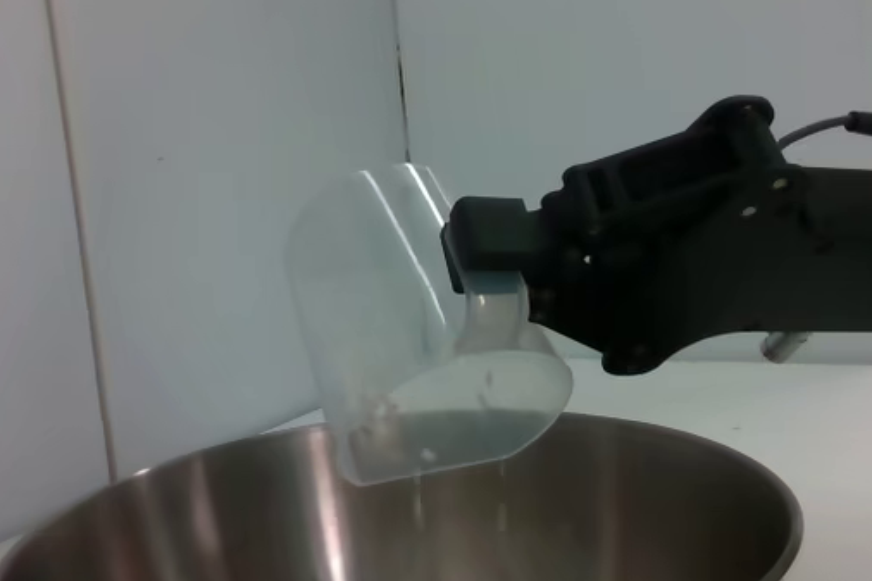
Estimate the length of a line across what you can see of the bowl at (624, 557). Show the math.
True span ~ 21.5 cm
Edges: (7, 555), (795, 555)
Span in the image = 795 - 7 = 788 px
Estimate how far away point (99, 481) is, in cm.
66.5
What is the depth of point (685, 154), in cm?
32.6
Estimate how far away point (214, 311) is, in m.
0.750
